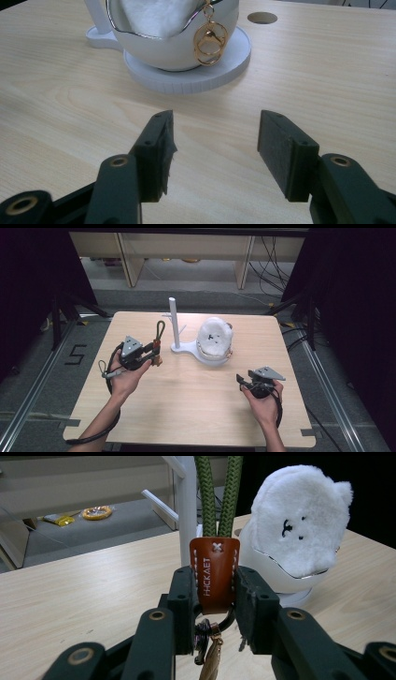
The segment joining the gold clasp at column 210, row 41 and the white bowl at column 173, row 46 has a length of 3 centimetres.
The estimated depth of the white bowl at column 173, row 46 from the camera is 18 centimetres.
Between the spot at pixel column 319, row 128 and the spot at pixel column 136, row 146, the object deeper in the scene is the spot at pixel column 319, row 128.
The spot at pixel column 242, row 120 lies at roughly 20 centimetres from the camera.
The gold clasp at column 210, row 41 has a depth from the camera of 18 centimetres.
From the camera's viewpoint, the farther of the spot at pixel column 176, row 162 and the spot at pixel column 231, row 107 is the spot at pixel column 231, row 107.
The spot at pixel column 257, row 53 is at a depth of 27 centimetres.
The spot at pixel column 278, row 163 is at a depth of 8 centimetres.
